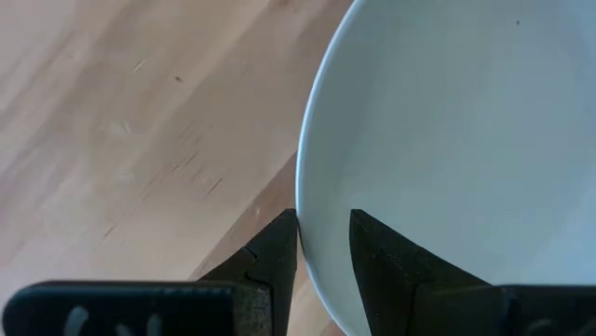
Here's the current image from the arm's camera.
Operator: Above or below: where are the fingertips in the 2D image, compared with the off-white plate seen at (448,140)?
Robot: below
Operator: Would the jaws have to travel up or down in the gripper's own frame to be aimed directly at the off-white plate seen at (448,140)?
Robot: up
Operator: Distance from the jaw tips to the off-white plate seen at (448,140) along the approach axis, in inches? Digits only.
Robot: 1.2
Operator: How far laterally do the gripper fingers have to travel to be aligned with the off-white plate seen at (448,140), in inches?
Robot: right 2.1
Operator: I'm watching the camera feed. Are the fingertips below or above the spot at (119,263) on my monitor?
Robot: above
